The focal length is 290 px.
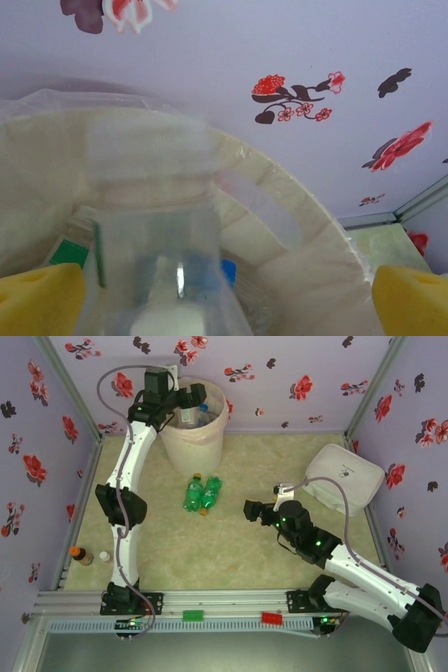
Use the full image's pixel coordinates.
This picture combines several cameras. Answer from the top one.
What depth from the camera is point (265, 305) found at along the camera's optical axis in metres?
0.254

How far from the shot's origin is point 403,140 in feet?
1.504

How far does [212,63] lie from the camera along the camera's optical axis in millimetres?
247

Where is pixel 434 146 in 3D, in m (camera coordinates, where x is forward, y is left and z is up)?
(0.511, -0.375, 0.037)

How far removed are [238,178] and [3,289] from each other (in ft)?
0.571

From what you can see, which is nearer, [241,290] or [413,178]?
[241,290]

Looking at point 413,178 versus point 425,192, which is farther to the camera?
point 425,192

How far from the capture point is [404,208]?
0.732 meters

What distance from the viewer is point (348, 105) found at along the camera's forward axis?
348 mm

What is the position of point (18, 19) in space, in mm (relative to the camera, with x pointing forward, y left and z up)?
(181, 128, 92)

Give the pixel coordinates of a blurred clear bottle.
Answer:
(159, 251)

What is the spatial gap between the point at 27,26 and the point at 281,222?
0.714 feet

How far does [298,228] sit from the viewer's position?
21.1cm

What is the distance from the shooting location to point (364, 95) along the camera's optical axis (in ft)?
1.121

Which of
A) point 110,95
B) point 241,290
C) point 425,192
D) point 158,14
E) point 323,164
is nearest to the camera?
point 158,14

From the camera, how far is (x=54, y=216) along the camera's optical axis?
228mm

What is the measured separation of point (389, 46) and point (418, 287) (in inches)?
11.60

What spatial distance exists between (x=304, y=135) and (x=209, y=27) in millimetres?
196
